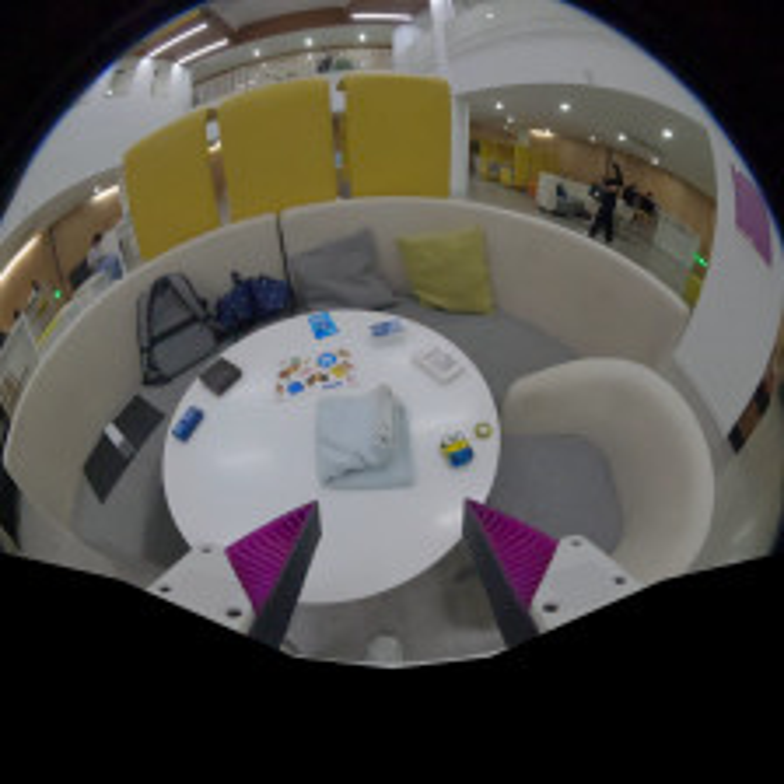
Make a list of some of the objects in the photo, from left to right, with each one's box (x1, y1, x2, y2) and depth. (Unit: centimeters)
1. gray backpack: [136, 273, 224, 385], 112.0 cm
2. dark blue can: [172, 406, 203, 441], 63.8 cm
3. black wallet: [200, 357, 242, 396], 74.8 cm
4. colorful sticker sheet: [276, 350, 360, 402], 77.6 cm
5. gray pillow: [290, 228, 396, 312], 132.0 cm
6. blue snack packet: [308, 312, 340, 340], 91.8 cm
7. light blue folded cloth: [315, 385, 413, 490], 60.8 cm
8. white box: [368, 318, 406, 343], 82.4 cm
9. yellow pillow: [396, 228, 494, 315], 130.3 cm
10. white box: [413, 346, 466, 382], 74.3 cm

